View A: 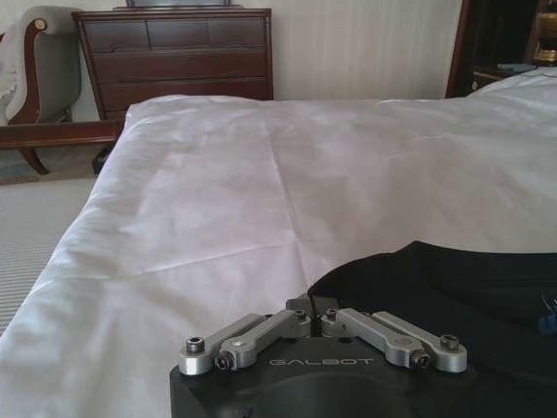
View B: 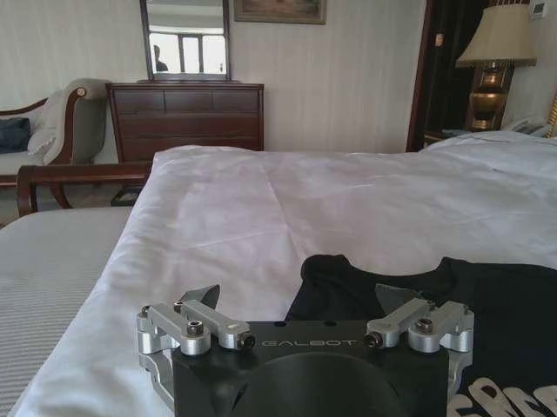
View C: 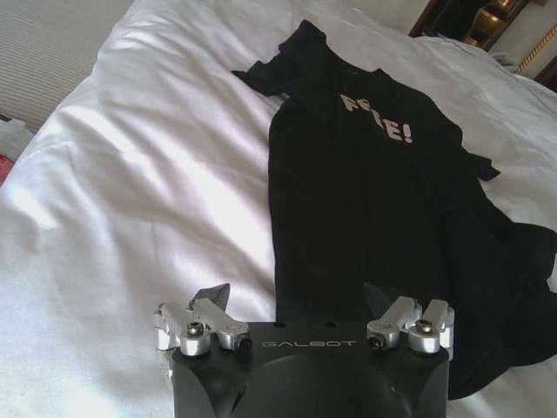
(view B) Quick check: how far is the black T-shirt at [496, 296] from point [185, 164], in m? 0.931 m.
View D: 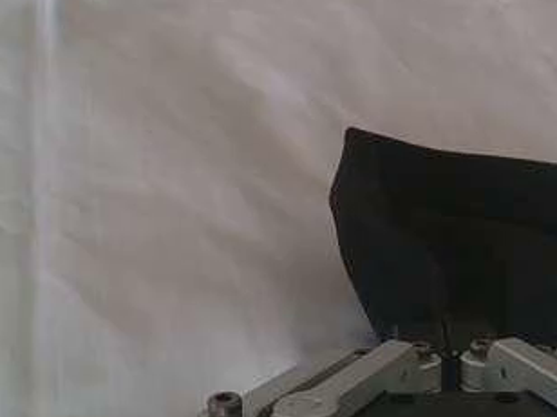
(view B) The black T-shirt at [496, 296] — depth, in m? 0.426 m.
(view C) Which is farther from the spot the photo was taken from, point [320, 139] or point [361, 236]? Point [320, 139].
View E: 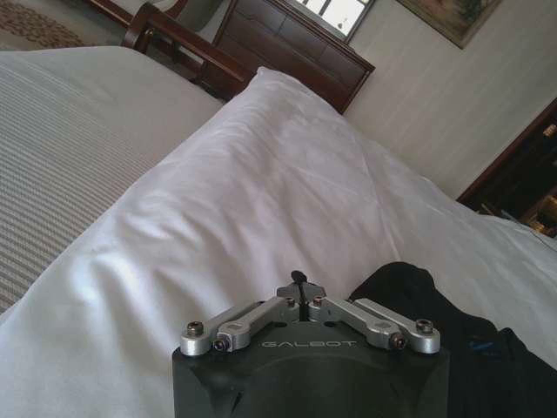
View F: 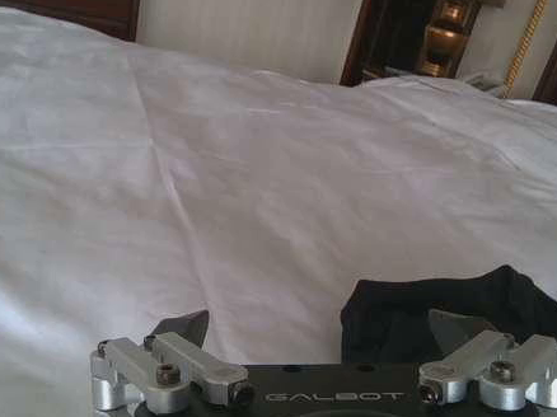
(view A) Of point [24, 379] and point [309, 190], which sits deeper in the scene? Point [309, 190].
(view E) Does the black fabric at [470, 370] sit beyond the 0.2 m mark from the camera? Yes.
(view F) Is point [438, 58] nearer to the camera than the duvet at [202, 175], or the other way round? The duvet at [202, 175].
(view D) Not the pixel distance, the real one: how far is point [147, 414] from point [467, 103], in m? 0.314 m.
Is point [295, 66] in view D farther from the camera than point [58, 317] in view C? Yes.
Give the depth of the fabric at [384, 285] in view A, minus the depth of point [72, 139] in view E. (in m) -0.275 m.
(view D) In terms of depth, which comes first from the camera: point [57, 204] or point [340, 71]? Point [57, 204].
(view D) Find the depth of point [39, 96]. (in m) 0.327 m.
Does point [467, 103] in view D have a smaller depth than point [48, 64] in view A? Yes.
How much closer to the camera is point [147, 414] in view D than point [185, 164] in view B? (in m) 0.901 m.
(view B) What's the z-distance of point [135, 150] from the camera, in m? 2.675 m.
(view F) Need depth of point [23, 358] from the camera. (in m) 0.298 m.
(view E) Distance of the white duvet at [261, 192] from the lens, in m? 0.419 m.
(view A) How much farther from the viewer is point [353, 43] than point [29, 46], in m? 0.952 m.
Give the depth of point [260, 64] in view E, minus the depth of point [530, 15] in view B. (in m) 0.661 m.
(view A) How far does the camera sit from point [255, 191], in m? 0.563 m.
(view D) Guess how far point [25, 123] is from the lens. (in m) 0.308 m.
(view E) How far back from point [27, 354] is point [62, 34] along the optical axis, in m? 1.948 m.
